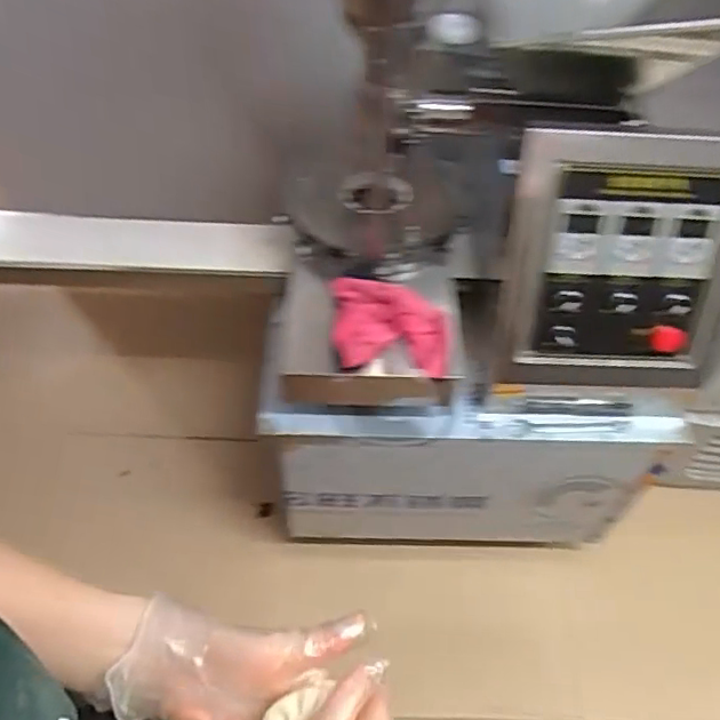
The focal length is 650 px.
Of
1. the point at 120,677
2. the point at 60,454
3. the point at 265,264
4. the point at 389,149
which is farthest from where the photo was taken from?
the point at 60,454

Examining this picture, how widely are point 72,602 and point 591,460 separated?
2.906ft

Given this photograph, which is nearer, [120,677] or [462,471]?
[120,677]

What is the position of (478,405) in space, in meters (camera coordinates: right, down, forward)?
(0.192, 0.073, 1.046)

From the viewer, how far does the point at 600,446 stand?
1062mm

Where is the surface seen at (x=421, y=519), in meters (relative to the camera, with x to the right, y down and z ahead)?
(0.125, 0.322, 1.322)

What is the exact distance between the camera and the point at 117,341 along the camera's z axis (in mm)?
1807

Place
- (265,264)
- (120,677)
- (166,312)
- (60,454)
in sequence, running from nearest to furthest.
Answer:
(120,677) < (265,264) < (60,454) < (166,312)

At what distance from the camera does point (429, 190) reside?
1.130m

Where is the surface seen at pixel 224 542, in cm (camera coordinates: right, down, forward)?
(-30.7, 41.4, 151.4)

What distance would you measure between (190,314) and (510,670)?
1.163 m

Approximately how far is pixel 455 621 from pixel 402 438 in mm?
570

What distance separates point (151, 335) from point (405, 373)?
42.52 inches

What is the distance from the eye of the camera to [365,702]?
366 millimetres

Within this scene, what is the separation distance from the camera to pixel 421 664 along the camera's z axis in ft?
4.491

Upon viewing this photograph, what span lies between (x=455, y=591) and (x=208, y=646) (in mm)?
1107

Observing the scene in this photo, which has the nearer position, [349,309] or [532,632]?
[349,309]

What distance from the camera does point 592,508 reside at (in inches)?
50.08

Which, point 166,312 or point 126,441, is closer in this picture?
point 126,441

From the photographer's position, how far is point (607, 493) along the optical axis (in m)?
1.210

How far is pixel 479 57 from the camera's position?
2.899ft

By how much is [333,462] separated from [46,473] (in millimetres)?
848

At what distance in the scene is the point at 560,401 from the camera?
1042 millimetres
